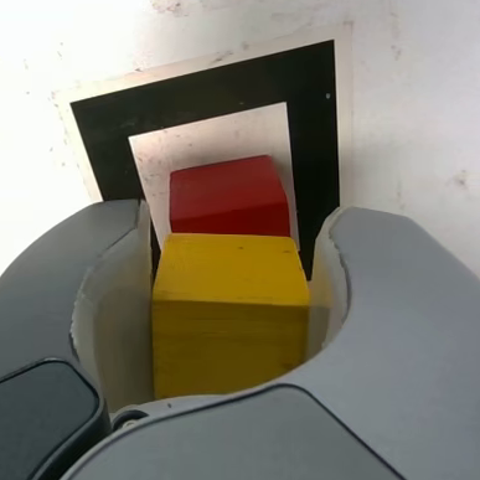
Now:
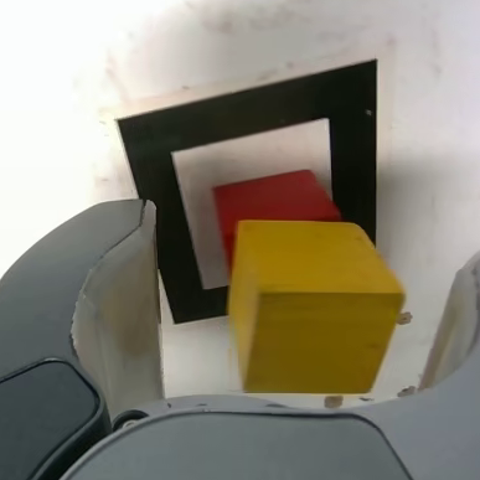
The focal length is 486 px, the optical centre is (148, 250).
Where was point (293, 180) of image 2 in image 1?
[251, 165]
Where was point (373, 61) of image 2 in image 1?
[330, 42]
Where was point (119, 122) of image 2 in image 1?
[73, 105]
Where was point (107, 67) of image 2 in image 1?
[58, 50]
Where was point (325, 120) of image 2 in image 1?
[283, 104]
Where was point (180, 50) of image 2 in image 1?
[131, 32]
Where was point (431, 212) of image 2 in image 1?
[396, 199]
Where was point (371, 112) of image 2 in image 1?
[330, 95]
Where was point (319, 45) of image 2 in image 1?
[273, 26]
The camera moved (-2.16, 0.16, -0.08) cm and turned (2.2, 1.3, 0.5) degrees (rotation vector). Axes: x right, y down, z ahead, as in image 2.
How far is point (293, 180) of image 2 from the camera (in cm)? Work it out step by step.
In image 1: (251, 165)
Lens distortion: small
With the camera's turn undone = (251, 165) rotated by (-2.2, -1.3, -0.5) degrees = (238, 184)
Parallax in x = 238 − 293 = -55 px
Pixels from centre = 238 − 148 = 90 px
Depth = (focal length × move right − pixels from centre × move ahead) ÷ parallax = (486 × (-2.16) − 90 × (-0.08)) ÷ (-55) = (-1049.76 − (-7.2)) ÷ (-55) = -1042.56 ÷ (-55) = 19.0 cm
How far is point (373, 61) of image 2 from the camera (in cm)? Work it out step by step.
In image 1: (330, 42)
Lens distortion: small
With the camera's turn undone = (330, 42) rotated by (-2.2, -1.3, -0.5) degrees = (313, 64)
Parallax in x = 313 − 373 = -60 px
Pixels from centre = 313 − 148 = 165 px
Depth = (focal length × move right − pixels from centre × move ahead) ÷ parallax = (486 × (-2.16) − 165 × (-0.08)) ÷ (-60) = (-1049.76 − (-13.2)) ÷ (-60) = -1036.56 ÷ (-60) = 17.3 cm
